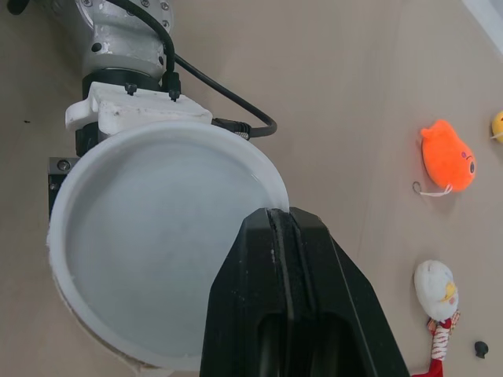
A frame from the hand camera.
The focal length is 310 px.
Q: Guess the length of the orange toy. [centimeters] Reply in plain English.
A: The actual length of the orange toy is close to 9.1 cm.
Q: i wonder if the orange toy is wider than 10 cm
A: No.
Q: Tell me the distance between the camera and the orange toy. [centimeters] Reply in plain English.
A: The camera depth at the orange toy is 40.2 cm.
